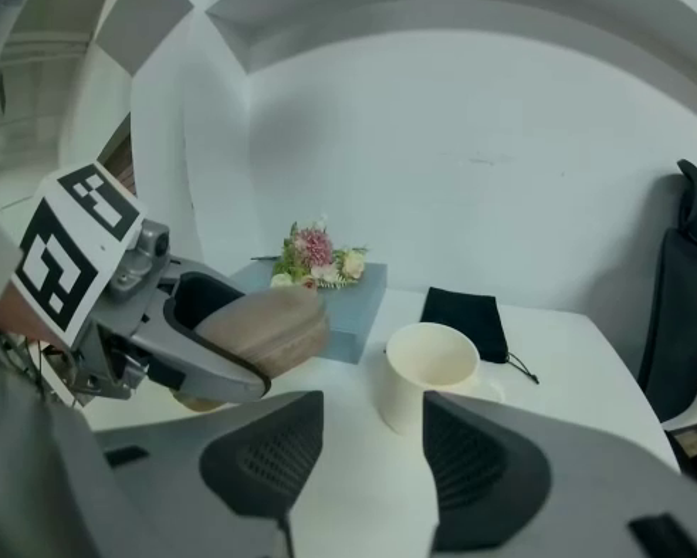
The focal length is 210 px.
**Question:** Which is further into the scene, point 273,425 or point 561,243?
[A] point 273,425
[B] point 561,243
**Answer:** [B]

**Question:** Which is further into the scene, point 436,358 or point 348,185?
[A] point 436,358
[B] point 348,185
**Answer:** [B]

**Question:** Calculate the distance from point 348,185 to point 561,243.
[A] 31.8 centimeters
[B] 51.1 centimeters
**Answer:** [B]

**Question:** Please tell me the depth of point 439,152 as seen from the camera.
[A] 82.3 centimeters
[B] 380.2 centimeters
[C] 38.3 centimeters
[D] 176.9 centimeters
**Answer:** [C]

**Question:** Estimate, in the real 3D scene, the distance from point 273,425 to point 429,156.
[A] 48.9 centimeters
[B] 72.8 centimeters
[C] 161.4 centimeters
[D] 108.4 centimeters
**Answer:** [A]

